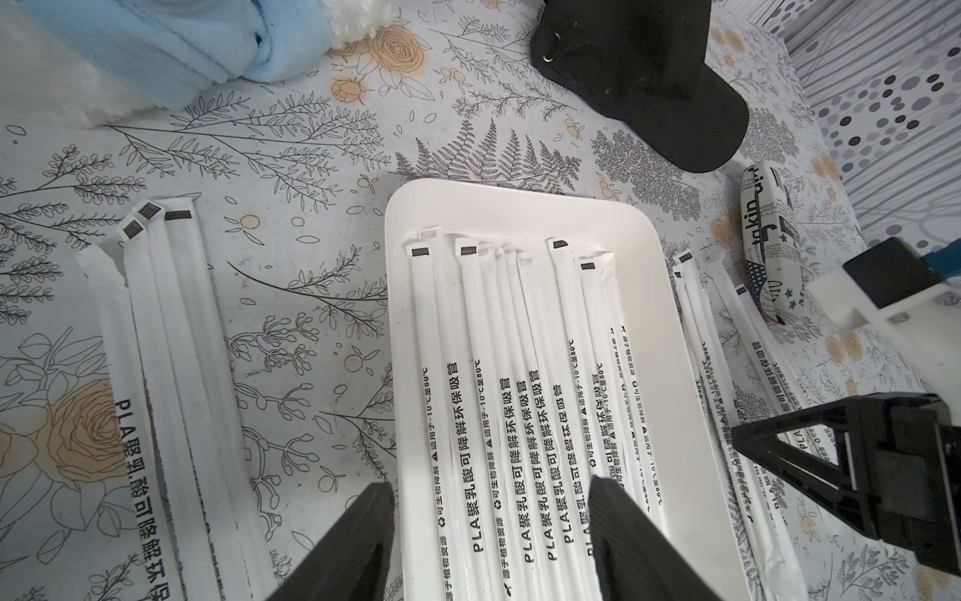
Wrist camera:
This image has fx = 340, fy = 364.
### Gripper frame: the shallow white tray at pixel column 492, row 214's up/down offset from the tool axis? Don't use digits.
up four centimetres

### Robot, how far forward along the gripper's pointing direction is the shallow white tray at pixel column 492, row 214 from your fingertips? Don't use digits.
fifteen centimetres

